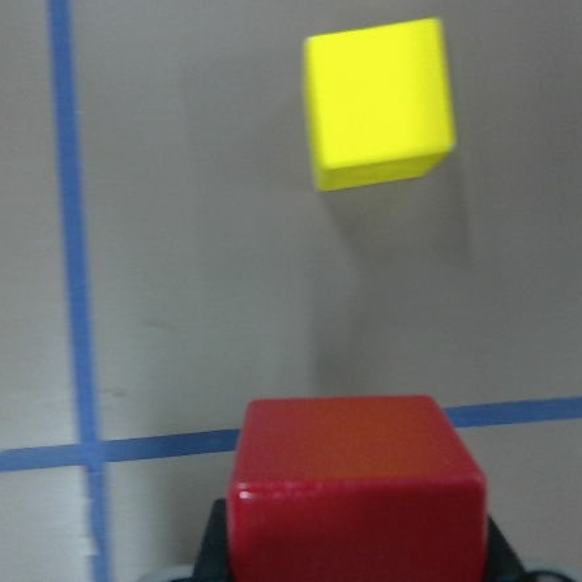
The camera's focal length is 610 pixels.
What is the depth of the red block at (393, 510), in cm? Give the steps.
True size ≈ 5.0 cm
Edge pixels: (229, 510), (486, 510)
Apparent size = 486 − 229 = 257 px
Distance from the camera = focal length × true size / apparent size = 610 × 5.0 / 257 = 11.9 cm
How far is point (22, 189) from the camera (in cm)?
27.1
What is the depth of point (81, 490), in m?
0.274
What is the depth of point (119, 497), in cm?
27.5
